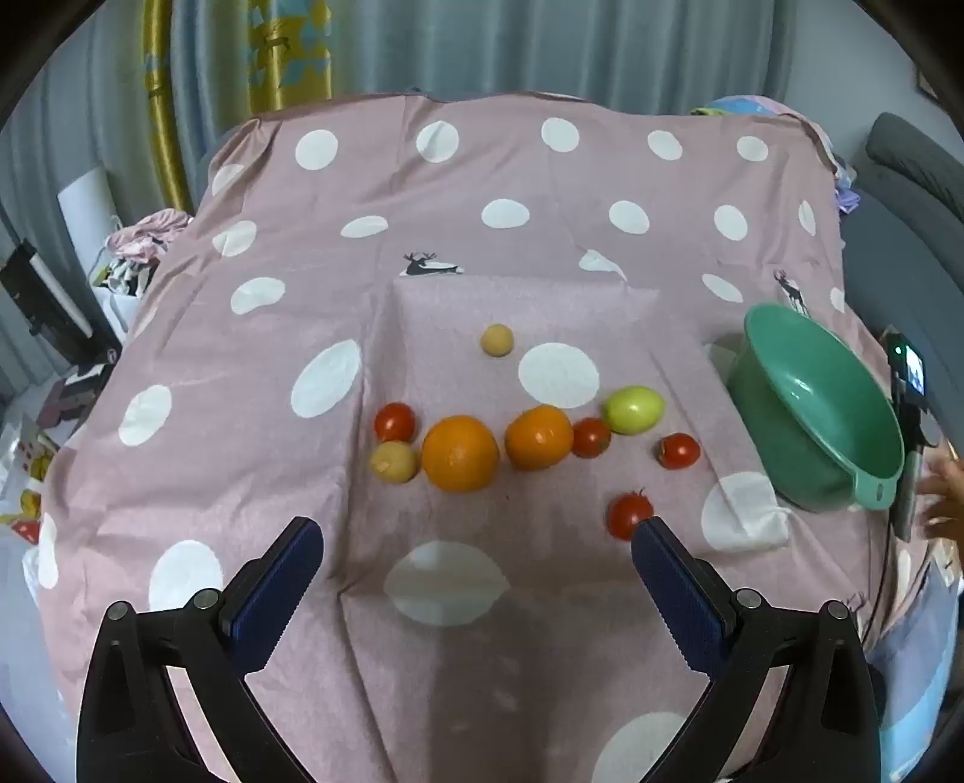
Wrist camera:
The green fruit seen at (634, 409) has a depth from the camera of 23.8 cm.
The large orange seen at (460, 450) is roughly 4.4 cm across.
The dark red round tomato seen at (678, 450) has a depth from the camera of 22.8 cm.
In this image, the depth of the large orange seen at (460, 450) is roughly 20.2 cm.
